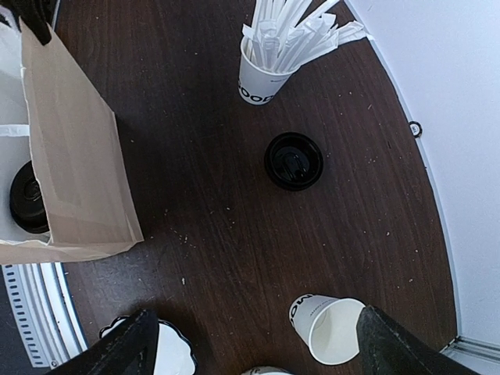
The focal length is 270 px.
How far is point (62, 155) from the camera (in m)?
0.16
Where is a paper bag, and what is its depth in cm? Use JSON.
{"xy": [79, 167], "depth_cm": 18.6}
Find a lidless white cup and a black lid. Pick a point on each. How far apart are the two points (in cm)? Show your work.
Lidless white cup: pixel (323, 320), depth ≈ 27.4 cm
Black lid: pixel (294, 159), depth ≈ 40.7 cm
Difference in the image plane ≈ 19.8 cm
Depth difference = 40.7 − 27.4 = 13.3 cm
Distance = √(difference in the image plane² + depth difference²) = √(19.8² + 13.3²) = 23.9 cm
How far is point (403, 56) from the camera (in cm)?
49.5
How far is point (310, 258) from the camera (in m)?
0.40
